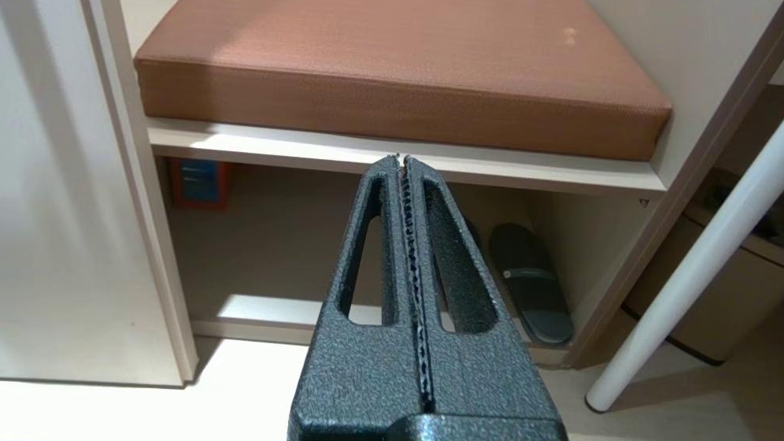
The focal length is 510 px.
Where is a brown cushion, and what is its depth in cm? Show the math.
Position in the image: (297, 43)
Edges: (153, 31), (648, 77)
Span in pixels = √((648 − 153)² + (77 − 31)²) = 497 px
Actual span ≈ 66.1 cm
Depth = focal length × actual span / span in pixels = 510 × 66.1 / 497 = 67.8 cm
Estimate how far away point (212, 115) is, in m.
0.669
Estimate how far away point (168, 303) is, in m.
0.698
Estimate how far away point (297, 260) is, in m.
0.976
